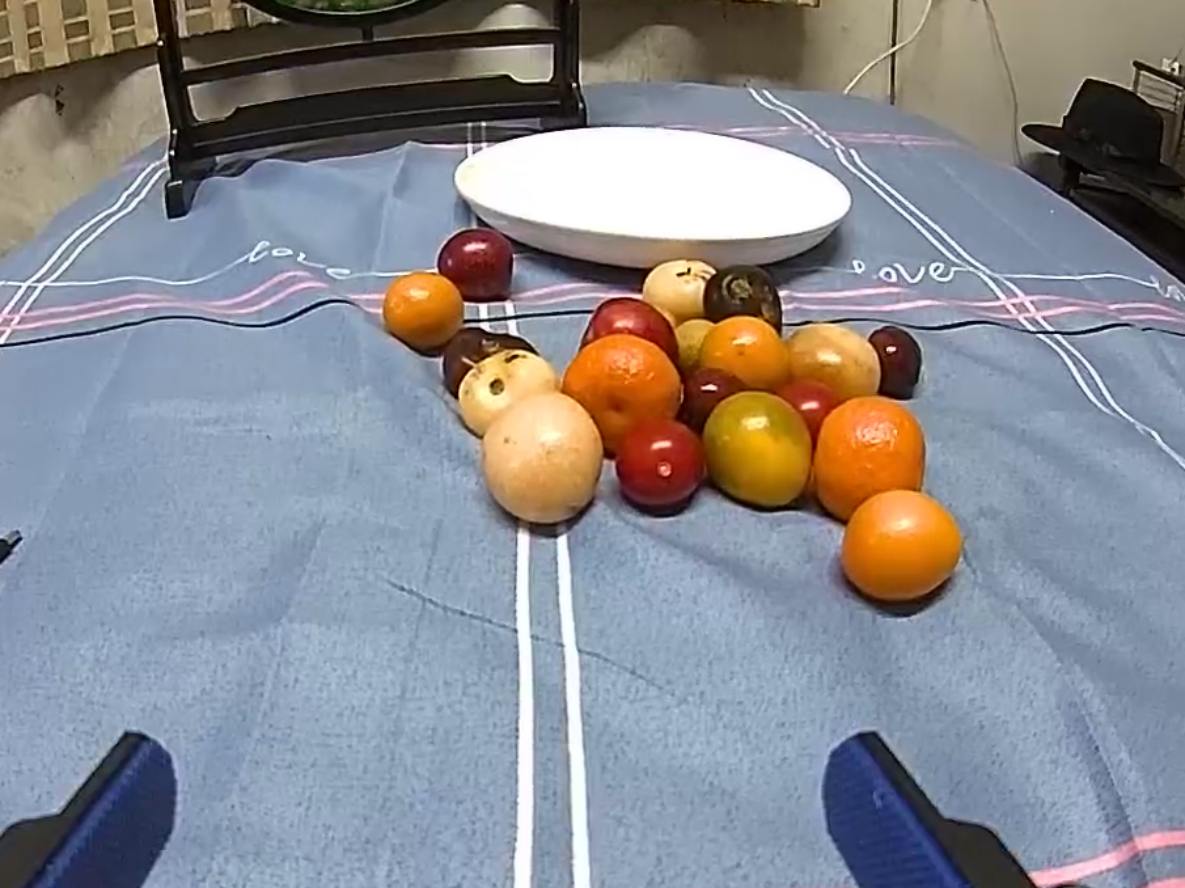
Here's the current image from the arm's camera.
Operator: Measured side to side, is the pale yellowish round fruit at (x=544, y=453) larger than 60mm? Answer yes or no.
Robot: No.
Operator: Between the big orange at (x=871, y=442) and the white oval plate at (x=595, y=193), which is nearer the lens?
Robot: The big orange.
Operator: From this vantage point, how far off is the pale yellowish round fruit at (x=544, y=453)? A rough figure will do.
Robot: 26cm.
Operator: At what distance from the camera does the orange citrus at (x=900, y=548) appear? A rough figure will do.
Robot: 22cm.
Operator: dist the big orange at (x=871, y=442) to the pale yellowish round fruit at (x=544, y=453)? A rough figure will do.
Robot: 11cm.
